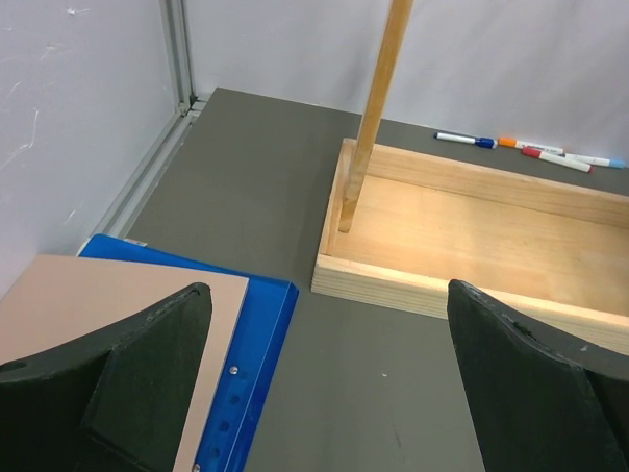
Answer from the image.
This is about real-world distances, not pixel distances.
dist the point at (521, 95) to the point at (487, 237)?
Approximately 27.8 centimeters.
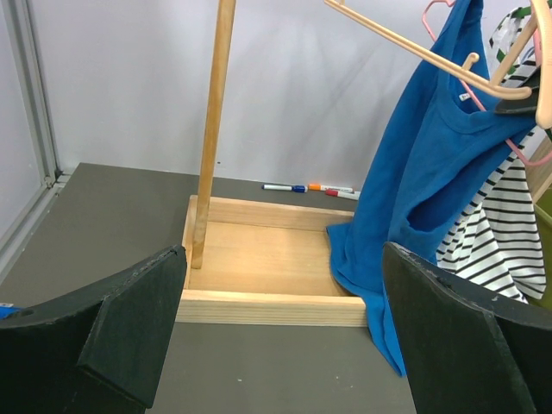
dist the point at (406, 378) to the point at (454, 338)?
Approximately 45.4 centimeters.
